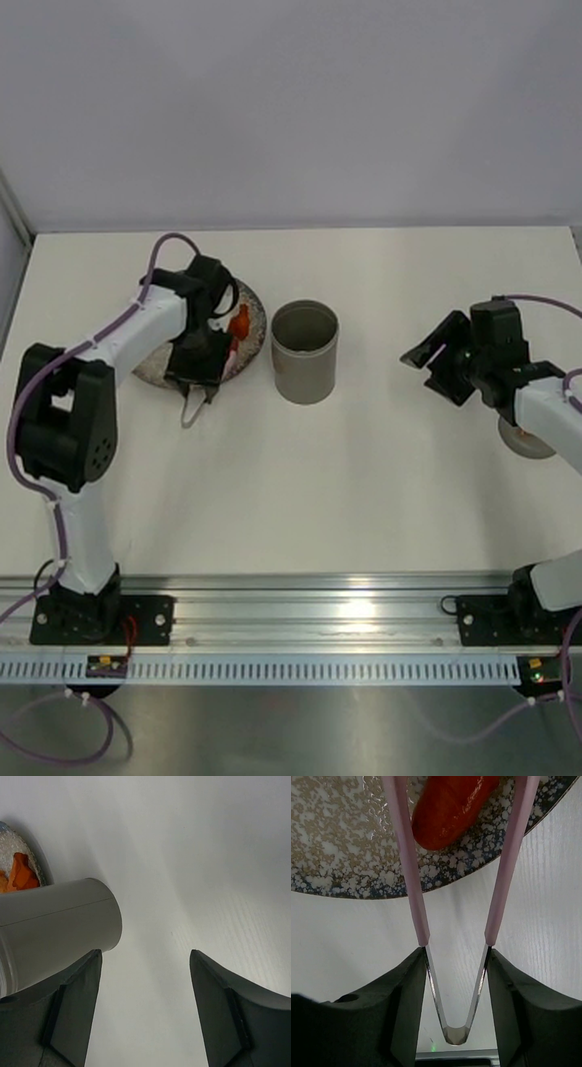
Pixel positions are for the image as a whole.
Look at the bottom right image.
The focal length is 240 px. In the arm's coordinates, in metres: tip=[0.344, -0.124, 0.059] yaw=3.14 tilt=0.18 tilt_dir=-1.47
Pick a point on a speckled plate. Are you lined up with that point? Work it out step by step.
Speckled plate: at (325, 840)
Going straight down, the gripper lands at: (460, 908)
Error right in the picture ≈ -0.083 m
Error up in the picture ≈ 0.055 m
Picture right, in the arm's axes = (cos(yaw), sin(yaw)) = (cos(3.14), sin(3.14)) = (-1.000, 0.002)
Picture up, in the arm's axes = (-sin(yaw), cos(yaw)) = (-0.002, -1.000)
Move = error right × picture right + error up × picture up = -0.083 × (-1.000, 0.002) + 0.055 × (-0.002, -1.000) = (0.083, -0.055) m
New position = tip + move = (0.344, -0.124) + (0.083, -0.055) = (0.427, -0.179) m
Length of the move = √(0.083² + (-0.055)²) = 0.100 m
Lined up (within 0.02 m)? 0.100 ≥ 0.02, so no
